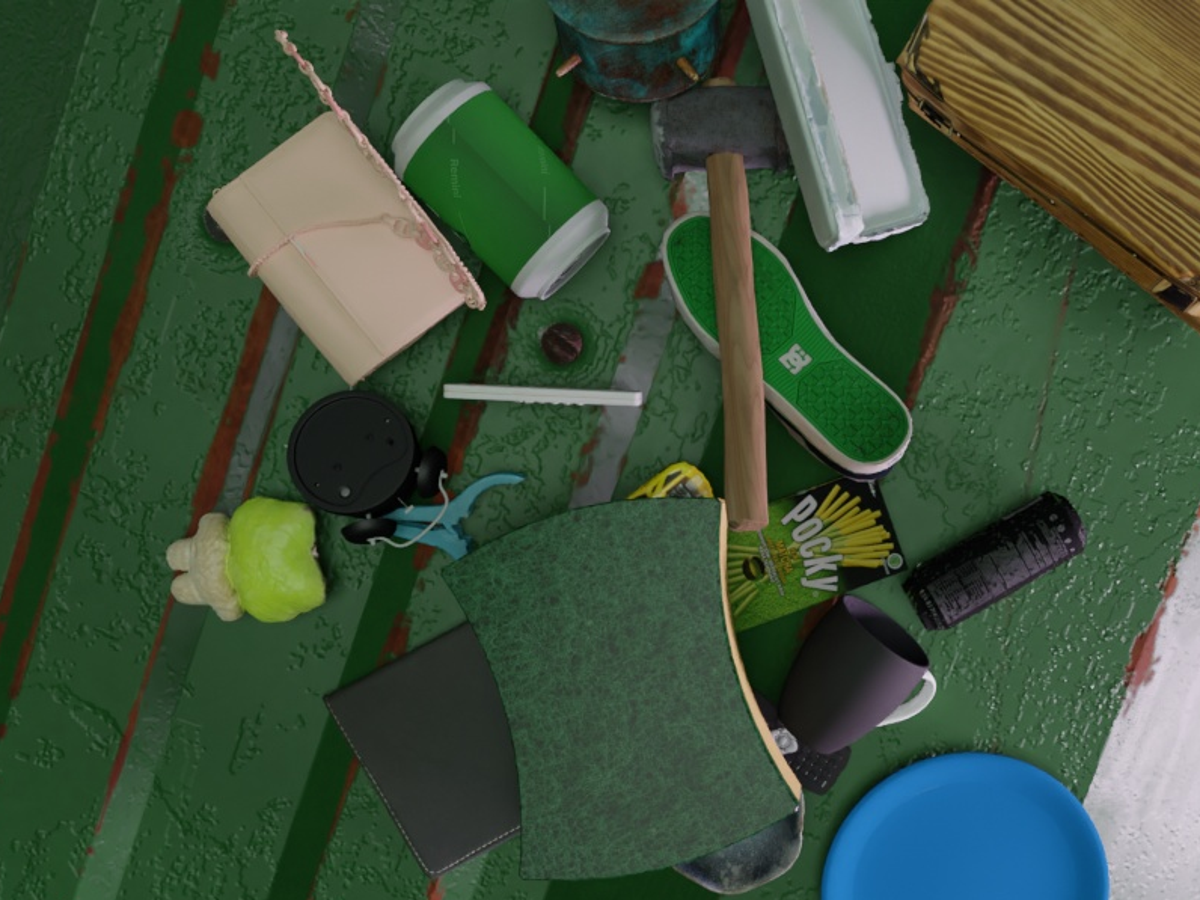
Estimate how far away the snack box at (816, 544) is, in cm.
103.0
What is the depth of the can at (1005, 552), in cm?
102.7
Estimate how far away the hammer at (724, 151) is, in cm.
93.7
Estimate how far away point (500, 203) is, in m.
0.91
